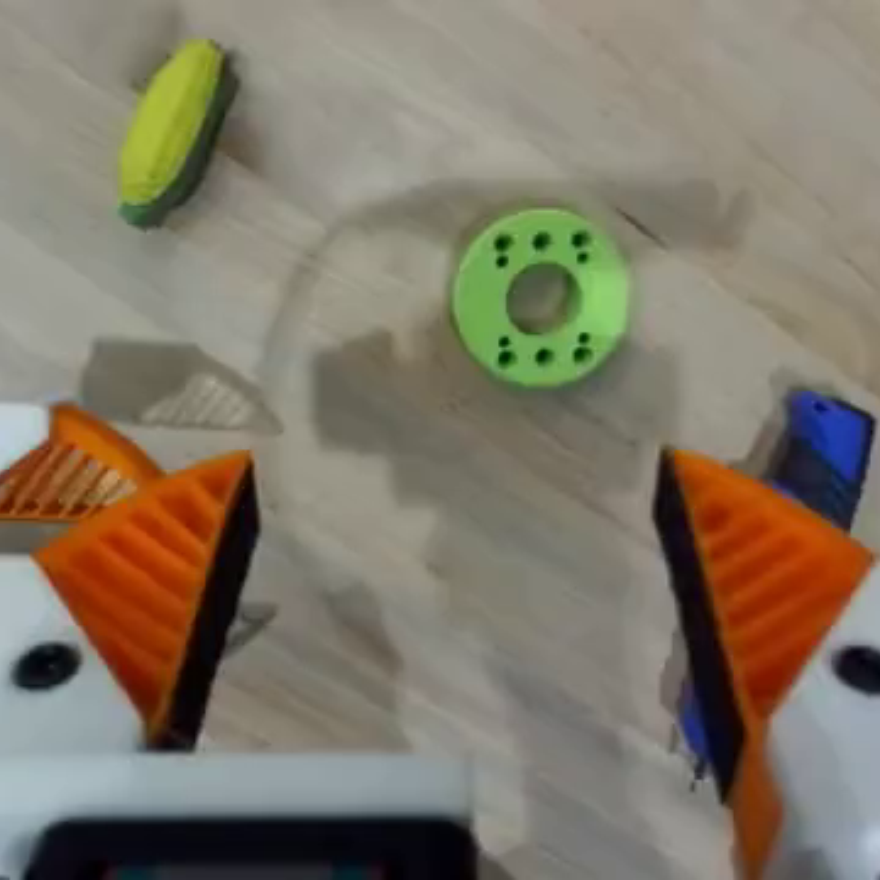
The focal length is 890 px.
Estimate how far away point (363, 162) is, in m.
0.446
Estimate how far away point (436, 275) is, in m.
0.458
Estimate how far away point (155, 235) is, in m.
0.451
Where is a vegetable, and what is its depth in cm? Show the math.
Pixel: (172, 128)
Opposite edges: (131, 118), (214, 148)
Span in the image = √((214 − 131)² + (148 − 118)²) = 88 px
True span ≈ 3.9 cm
Depth = focal length × true span / span in the image = 890 × 3.9 / 88 = 39.4 cm
